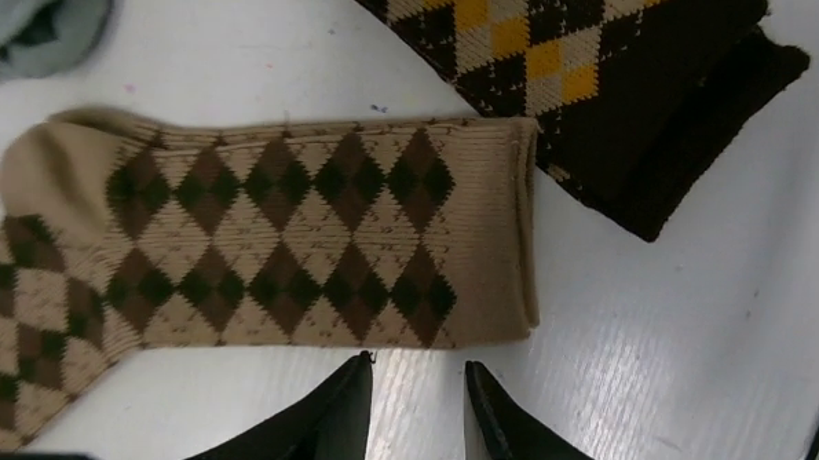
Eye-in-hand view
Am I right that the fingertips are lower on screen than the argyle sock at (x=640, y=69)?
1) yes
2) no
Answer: 1) yes
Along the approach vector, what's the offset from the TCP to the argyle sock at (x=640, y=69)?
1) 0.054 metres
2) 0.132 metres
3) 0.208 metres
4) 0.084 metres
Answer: 4) 0.084 metres
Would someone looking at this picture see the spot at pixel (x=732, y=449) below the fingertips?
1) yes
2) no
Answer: 1) yes
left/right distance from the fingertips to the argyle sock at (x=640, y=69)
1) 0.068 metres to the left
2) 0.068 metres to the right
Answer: 2) 0.068 metres to the right
